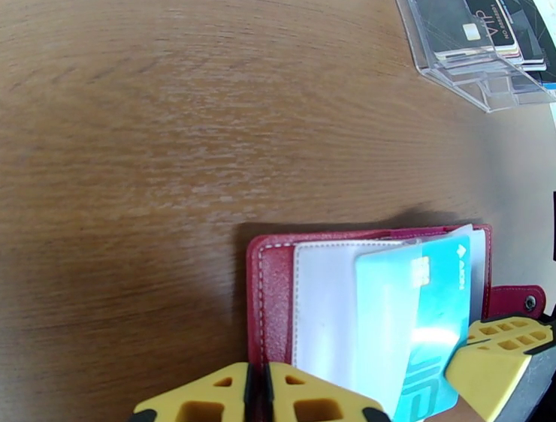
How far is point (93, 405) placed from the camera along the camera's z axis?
0.220ft

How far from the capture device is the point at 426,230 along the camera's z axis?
12.1cm

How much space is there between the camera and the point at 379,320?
100 mm

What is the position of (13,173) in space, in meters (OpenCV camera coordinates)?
(-0.072, -0.010, 0.062)

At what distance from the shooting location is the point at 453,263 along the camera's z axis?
10.9 cm

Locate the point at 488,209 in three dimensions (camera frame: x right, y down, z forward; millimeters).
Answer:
(134, -1, 167)

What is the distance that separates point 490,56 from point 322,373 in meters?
0.167

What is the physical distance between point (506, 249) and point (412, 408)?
0.467ft

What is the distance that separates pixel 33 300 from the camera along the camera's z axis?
63mm

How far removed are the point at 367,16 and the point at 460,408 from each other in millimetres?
244

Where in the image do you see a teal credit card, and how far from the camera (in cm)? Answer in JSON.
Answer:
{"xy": [438, 308], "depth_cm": 10.8}

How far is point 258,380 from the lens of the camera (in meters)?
0.087

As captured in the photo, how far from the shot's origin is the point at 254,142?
0.096 meters

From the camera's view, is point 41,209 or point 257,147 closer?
point 41,209

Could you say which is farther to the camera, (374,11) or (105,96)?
(374,11)

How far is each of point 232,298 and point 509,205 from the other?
8.44 inches

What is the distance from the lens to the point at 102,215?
7.4cm

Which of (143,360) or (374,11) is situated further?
(374,11)
